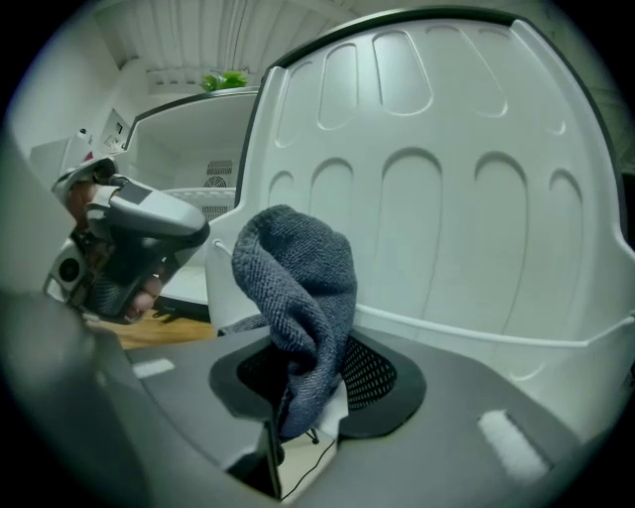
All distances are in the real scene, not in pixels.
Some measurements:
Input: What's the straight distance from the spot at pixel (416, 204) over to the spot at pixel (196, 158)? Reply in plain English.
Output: Straight-line distance, the spot at pixel (416, 204) to the spot at pixel (196, 158): 619 mm.
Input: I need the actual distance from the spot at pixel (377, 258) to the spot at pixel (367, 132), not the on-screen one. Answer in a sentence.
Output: The Euclidean distance from the spot at pixel (377, 258) to the spot at pixel (367, 132) measures 92 mm.
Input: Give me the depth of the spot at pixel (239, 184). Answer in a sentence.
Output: The distance between the lens and the spot at pixel (239, 184) is 173 mm.
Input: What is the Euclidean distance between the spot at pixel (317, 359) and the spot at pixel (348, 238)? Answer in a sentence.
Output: The spot at pixel (348, 238) lies at a distance from the spot at pixel (317, 359) of about 82 mm.
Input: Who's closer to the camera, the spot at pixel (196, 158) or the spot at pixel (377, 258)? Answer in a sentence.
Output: Weighing the spot at pixel (196, 158) against the spot at pixel (377, 258) for camera distance, the nearer is the spot at pixel (377, 258).
